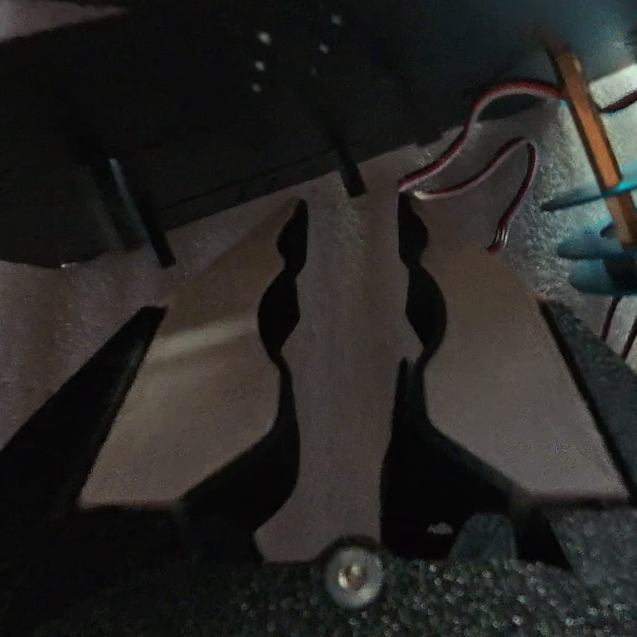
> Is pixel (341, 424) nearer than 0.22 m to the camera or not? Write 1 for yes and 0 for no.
1
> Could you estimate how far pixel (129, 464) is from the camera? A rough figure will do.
approximately 0.07 m
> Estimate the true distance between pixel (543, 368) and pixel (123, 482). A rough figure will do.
approximately 0.06 m
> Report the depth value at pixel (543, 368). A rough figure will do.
approximately 0.08 m
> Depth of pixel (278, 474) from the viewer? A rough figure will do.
approximately 0.08 m
